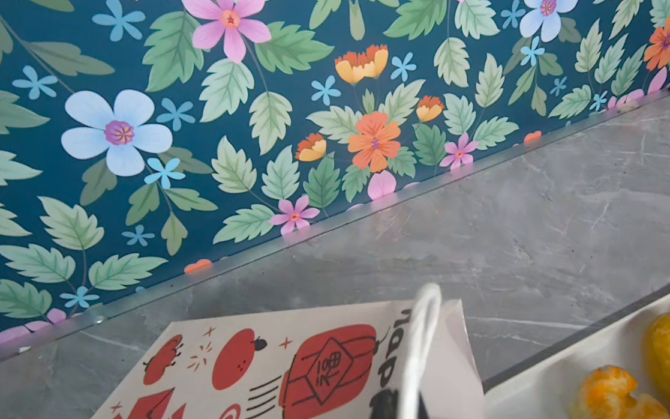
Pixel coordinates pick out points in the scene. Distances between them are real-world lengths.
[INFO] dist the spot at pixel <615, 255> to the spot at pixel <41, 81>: 57.7 centimeters.
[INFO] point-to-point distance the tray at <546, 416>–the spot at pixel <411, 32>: 37.8 centimeters.
